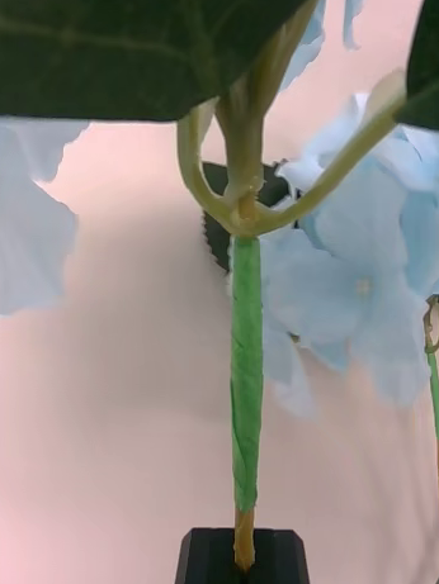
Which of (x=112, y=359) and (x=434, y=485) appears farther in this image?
(x=434, y=485)

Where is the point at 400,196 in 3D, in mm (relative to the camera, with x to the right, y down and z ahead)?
(55, -29, 148)

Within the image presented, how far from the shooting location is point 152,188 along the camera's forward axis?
0.763 ft

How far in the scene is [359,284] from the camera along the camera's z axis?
16.0 cm

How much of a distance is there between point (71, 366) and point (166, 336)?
0.04 m

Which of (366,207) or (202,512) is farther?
(202,512)

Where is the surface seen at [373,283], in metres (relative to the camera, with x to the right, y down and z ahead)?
(0.049, -0.003, 0.155)

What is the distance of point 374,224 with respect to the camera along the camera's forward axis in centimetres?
15.3

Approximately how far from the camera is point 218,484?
0.23 metres

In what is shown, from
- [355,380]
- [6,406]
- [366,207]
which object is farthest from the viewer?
[355,380]

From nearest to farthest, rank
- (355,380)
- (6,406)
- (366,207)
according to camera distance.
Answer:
(366,207), (6,406), (355,380)

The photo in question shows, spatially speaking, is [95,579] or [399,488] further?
[399,488]

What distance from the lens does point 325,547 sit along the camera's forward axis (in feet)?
0.80

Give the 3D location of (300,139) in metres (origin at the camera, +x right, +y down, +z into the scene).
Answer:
(0.041, -0.076, 0.248)

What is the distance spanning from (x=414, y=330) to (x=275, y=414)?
11.1cm

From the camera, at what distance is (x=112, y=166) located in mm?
229

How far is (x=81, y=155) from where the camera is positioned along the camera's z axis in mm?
227

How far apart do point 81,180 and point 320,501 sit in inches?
7.53

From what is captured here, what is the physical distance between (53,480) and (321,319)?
0.464ft

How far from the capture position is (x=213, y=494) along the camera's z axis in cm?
23.3

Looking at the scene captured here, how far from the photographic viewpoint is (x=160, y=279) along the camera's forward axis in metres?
0.23

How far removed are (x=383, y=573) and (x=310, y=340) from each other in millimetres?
164

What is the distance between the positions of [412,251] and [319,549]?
0.17 m
